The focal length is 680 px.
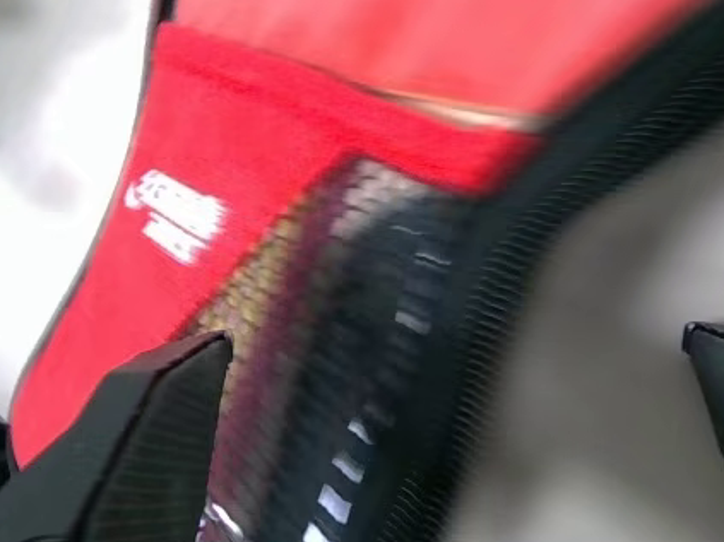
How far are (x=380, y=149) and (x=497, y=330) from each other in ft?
0.130

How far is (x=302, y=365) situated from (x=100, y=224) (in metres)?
0.114

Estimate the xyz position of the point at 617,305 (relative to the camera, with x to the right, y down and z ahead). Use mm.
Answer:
(42, 6, 109)

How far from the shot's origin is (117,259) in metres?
0.171

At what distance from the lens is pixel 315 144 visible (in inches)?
5.33

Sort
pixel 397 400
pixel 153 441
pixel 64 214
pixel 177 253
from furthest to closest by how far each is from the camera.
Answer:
pixel 64 214 → pixel 177 253 → pixel 397 400 → pixel 153 441

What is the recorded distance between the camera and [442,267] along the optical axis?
0.110m

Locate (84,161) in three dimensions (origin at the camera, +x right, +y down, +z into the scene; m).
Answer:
(-0.089, -0.035, 0.223)

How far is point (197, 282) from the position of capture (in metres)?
0.149

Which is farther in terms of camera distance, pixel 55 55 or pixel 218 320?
pixel 55 55

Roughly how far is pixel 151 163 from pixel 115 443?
11.5cm

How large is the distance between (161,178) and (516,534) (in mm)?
113

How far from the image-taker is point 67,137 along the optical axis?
0.232 meters

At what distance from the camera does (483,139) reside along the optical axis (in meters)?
0.110

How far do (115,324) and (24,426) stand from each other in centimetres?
4.6

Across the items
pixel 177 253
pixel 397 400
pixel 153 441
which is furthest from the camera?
pixel 177 253

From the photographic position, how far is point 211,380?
97 mm

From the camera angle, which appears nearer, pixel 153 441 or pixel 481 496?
pixel 153 441

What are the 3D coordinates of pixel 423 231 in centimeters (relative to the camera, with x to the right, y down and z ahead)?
(1.0, -0.6, 11.3)

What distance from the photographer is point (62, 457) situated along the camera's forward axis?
67 millimetres

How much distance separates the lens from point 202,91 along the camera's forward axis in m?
0.163

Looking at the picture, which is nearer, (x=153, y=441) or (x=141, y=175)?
(x=153, y=441)

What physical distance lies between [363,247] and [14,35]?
21.5 centimetres
